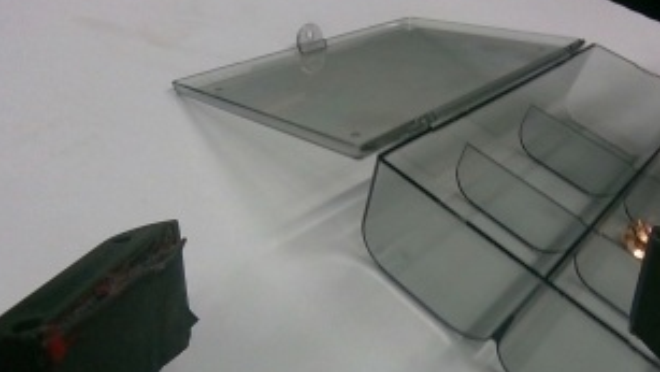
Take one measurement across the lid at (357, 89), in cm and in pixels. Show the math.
Real size ≈ 15.0 cm
Edges: (195, 97), (521, 81)
Apparent size = √((521 - 195)² + (97 - 81)²) = 326 px
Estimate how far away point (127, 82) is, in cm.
22.5
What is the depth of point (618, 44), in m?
0.392
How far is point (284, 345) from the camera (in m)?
0.147
